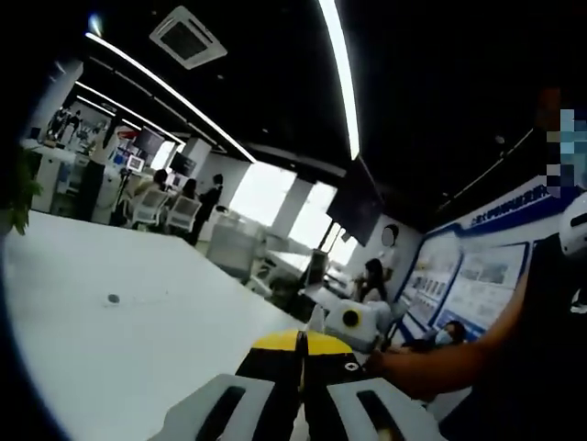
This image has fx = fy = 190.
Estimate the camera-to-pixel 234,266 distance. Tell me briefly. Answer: 5.3 feet.
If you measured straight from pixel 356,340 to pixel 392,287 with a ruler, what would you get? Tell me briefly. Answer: About 14.6 feet, straight-line.
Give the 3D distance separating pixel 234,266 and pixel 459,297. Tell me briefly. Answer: Estimated: 7.7 feet.
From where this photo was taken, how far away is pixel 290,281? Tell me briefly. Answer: Roughly 7.6 feet.
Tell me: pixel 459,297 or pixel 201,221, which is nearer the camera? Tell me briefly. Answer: Pixel 459,297 is closer.
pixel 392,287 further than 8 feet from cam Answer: Yes.
